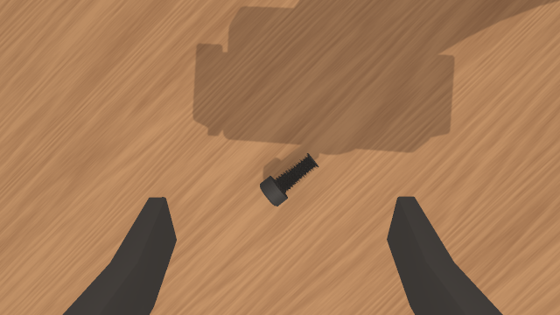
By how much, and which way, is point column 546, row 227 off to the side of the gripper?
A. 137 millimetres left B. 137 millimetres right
B.
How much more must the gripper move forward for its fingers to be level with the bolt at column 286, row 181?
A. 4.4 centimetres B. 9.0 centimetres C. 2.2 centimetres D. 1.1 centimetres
A.
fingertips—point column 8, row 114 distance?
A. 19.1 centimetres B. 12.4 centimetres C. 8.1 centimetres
A.
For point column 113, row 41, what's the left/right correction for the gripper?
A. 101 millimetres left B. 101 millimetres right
A.
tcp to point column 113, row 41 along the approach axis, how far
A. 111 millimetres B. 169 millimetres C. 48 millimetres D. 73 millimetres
A.
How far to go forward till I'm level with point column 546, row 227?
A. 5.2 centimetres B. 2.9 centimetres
B.
